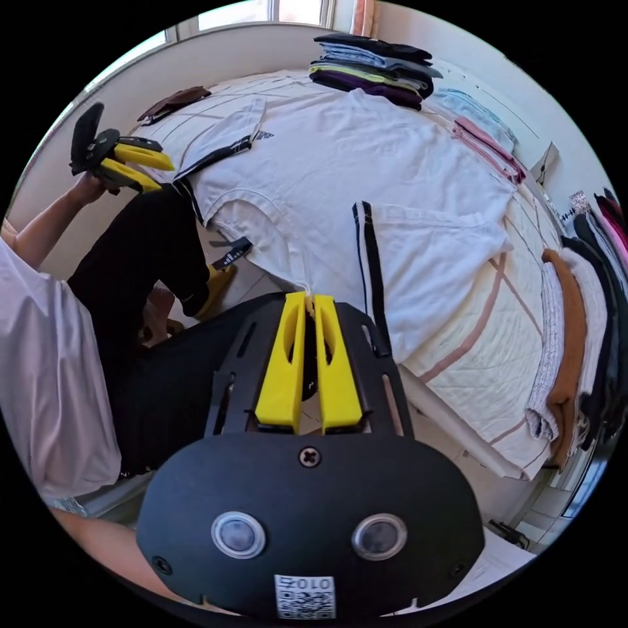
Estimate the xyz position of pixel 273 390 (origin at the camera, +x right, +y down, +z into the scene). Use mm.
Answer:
(-16, 27, 68)

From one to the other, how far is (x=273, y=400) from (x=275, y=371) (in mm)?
13

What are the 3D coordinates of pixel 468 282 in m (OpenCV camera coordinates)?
(0.175, -0.043, 0.162)

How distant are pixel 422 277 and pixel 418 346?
0.249ft

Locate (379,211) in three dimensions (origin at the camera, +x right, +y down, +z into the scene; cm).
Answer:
(7.5, -12.4, 18.0)

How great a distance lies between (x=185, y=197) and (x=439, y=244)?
464mm

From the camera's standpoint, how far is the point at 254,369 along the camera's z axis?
0.07 m

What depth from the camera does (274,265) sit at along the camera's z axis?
24.9 cm

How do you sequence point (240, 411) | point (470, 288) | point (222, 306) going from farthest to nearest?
point (222, 306) > point (470, 288) > point (240, 411)

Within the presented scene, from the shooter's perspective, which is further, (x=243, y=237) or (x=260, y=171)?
(x=243, y=237)

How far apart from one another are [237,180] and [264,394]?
11.48 inches

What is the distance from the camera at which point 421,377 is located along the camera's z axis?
0.21 m

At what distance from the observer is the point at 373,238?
17.9cm

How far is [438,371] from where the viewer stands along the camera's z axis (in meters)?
0.19

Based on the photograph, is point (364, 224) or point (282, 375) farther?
point (364, 224)

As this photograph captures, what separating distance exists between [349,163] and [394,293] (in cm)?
18.5

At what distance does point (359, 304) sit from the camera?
0.21m

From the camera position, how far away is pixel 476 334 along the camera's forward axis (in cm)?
16.3

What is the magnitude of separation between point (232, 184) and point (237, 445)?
0.32m

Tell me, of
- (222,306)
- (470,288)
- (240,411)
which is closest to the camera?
(240,411)

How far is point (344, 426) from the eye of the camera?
6.1cm

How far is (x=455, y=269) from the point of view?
0.542 ft

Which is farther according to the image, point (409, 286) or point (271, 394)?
point (409, 286)
